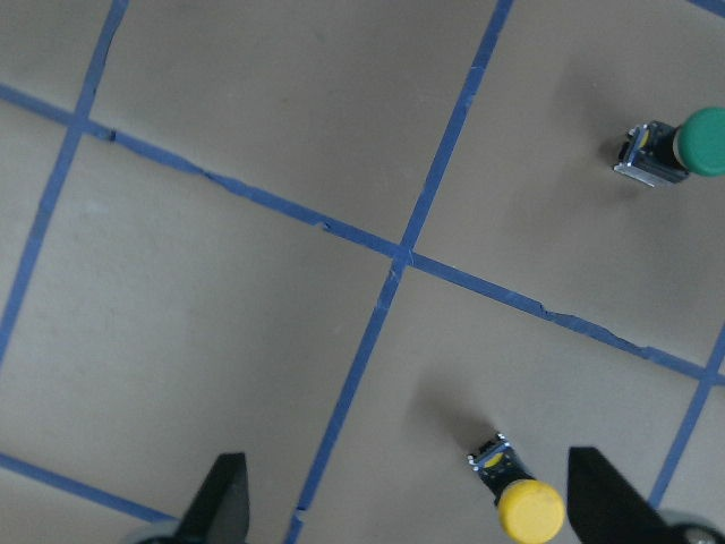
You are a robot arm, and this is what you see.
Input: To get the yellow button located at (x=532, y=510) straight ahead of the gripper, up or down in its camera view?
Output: down
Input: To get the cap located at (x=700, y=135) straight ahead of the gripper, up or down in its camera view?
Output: up
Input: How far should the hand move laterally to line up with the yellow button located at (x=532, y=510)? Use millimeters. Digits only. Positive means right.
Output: 84
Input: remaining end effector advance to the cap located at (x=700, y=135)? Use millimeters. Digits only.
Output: 142
